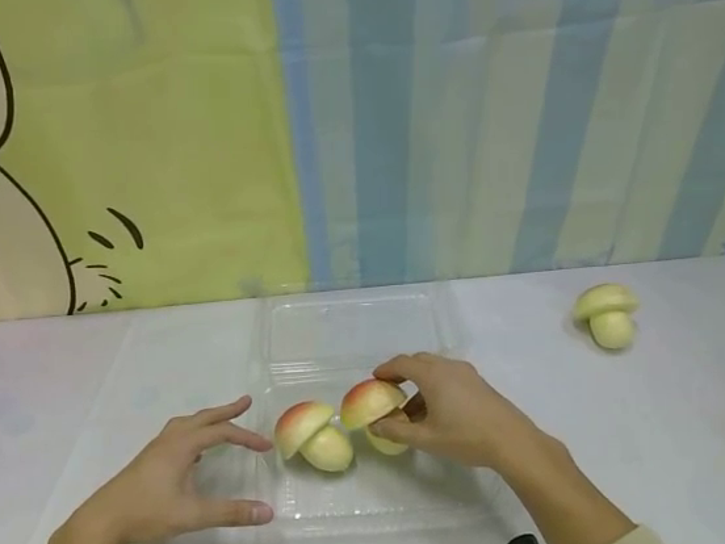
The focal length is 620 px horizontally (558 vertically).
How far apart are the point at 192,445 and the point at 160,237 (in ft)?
0.95

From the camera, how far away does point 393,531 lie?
0.52 meters

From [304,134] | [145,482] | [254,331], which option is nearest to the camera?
[145,482]

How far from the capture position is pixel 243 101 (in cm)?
57.4

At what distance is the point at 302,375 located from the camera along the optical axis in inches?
25.40

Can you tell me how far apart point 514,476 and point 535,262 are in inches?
15.69

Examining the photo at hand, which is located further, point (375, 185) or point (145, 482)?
point (375, 185)

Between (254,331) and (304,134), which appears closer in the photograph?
(304,134)

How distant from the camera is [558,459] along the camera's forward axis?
0.44m

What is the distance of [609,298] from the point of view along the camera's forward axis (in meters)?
0.66

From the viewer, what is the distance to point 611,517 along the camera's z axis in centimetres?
40.8

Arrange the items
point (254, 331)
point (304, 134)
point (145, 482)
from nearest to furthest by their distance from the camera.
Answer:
point (145, 482) → point (304, 134) → point (254, 331)

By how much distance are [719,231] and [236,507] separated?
0.68m

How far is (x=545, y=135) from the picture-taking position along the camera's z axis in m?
0.65

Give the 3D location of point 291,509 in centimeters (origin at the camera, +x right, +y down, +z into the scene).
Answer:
(-6.4, 23.5, 53.6)

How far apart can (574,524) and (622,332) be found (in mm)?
325

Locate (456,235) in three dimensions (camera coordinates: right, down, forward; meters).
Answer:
(0.107, -0.046, 0.724)

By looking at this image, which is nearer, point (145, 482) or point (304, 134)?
point (145, 482)

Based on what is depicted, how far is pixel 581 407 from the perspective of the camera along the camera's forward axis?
24.04 inches

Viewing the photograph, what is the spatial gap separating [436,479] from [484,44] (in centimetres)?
43.7

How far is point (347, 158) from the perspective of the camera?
0.63 m

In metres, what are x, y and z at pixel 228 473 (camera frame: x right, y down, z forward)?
(-0.125, 0.209, 0.558)

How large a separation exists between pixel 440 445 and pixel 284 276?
34.2 centimetres
